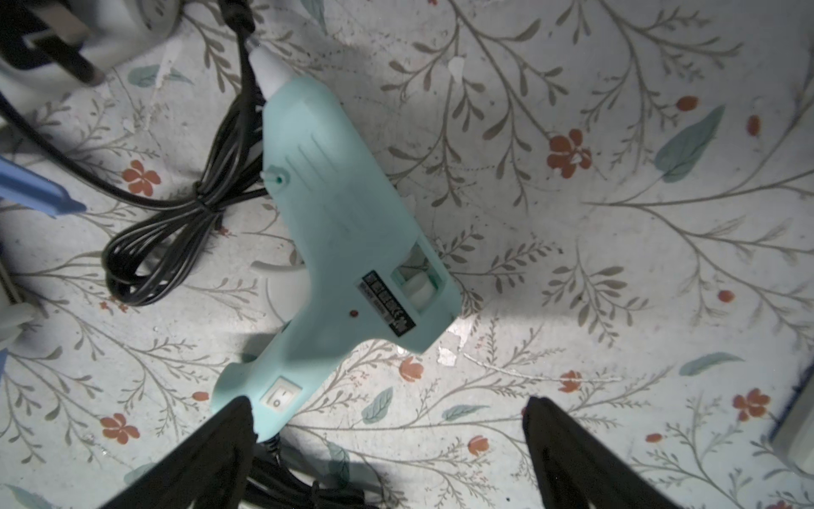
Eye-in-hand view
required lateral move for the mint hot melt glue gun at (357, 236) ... Left.
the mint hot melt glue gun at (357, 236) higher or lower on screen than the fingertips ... Higher.
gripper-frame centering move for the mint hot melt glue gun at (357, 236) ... Left 1.3 centimeters / up 4.9 centimeters.
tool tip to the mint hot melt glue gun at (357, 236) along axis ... 2.5 centimeters.
